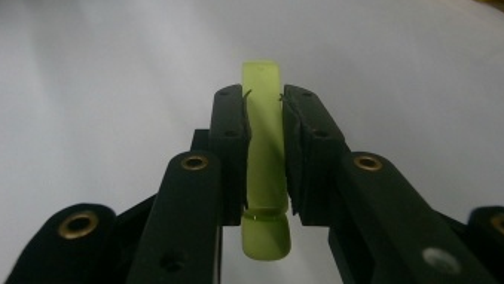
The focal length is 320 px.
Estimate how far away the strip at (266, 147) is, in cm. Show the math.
Real span ≈ 6.1 cm
Endpoints: (266, 61), (266, 260)
Span in pixels = 260 - 61 = 199 px
Depth = focal length × real span / span in pixels = 320 × 6.1 / 199 = 9.8 cm
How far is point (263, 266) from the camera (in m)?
0.128
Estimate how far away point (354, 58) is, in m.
0.182
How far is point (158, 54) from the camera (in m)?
0.200
